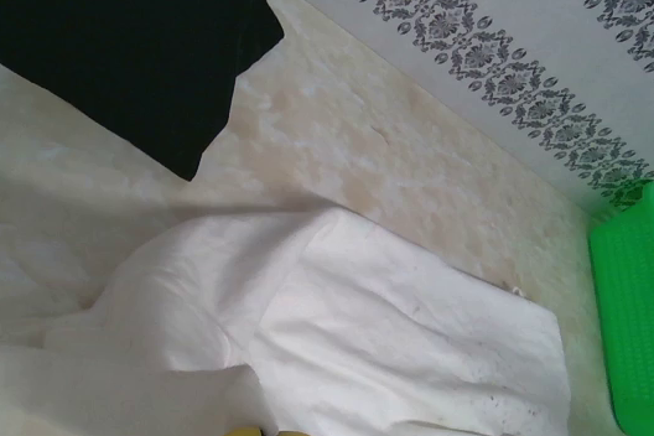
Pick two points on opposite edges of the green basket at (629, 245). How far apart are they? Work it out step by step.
Actual span ≈ 29.7 cm
Opposite edges: (629, 208), (629, 434)
Apparent span = 434 - 208 = 226 px
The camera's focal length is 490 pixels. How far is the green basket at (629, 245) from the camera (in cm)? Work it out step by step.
Depth = focal length · actual span / apparent span = 490 · 29.7 / 226 = 64.4 cm
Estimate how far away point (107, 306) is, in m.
0.284
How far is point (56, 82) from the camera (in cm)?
28.8
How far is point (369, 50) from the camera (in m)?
0.551
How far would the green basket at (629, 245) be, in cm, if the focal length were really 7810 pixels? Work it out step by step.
Depth = focal length · actual span / apparent span = 7810 · 29.7 / 226 = 1026.4 cm
